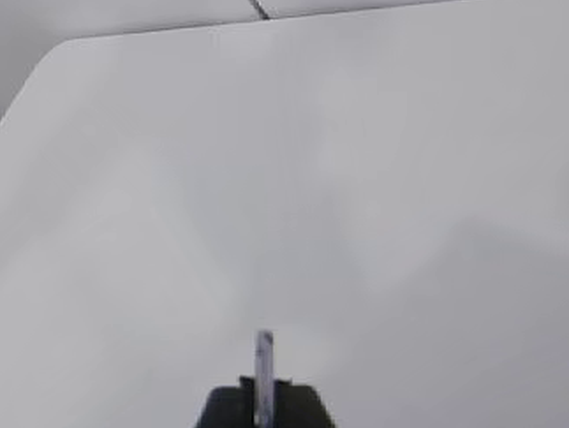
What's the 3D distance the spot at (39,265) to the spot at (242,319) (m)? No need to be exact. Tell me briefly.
approx 0.19 m

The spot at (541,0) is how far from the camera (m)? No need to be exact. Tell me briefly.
Roughly 0.48 m.

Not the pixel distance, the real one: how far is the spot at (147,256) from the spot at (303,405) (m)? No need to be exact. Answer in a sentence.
I get 0.44 m.

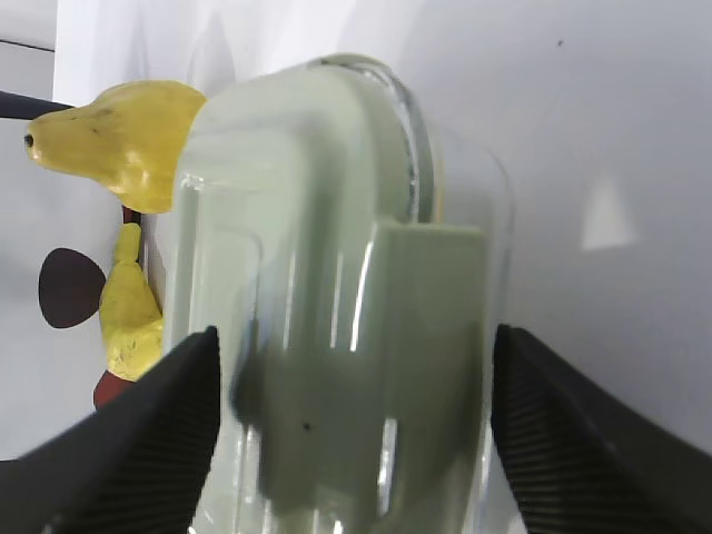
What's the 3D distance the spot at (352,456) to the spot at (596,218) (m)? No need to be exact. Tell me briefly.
approx 0.08 m

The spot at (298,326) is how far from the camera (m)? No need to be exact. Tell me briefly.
Roughly 0.10 m.

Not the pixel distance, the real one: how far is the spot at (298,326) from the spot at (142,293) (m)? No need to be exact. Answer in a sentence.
I get 0.28 m.

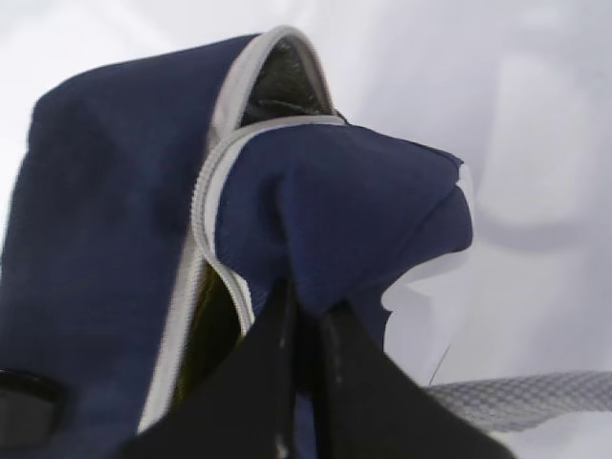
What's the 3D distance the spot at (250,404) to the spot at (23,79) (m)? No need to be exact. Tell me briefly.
approx 0.53 m

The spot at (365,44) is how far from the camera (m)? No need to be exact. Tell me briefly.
Roughly 0.40 m.

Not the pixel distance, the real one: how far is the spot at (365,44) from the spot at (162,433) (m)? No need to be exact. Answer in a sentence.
I get 0.39 m.

